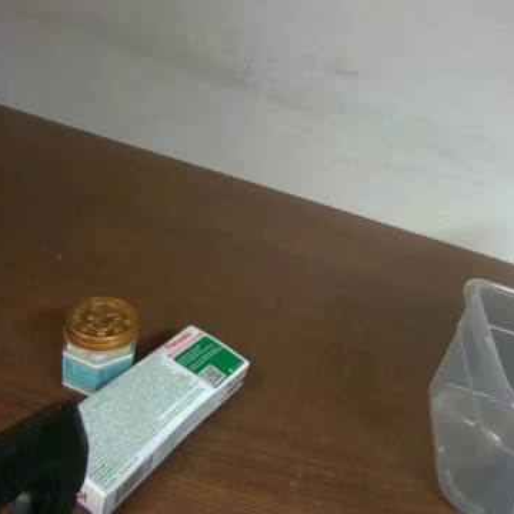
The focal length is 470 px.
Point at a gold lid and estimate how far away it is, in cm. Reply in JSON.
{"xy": [102, 321], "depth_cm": 26.6}
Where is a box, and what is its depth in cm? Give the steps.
Location: (143, 413)
Edge pixels: (114, 381), (176, 445)
Size in the image = √((176 - 114)² + (445 - 381)²) = 89 px
Actual size ≈ 5.0 cm
Distance from the camera = focal length × actual size / size in the image = 470 × 5.0 / 89 = 26.4 cm
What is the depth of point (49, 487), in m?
0.08
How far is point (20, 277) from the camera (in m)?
0.35
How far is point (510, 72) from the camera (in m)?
0.54
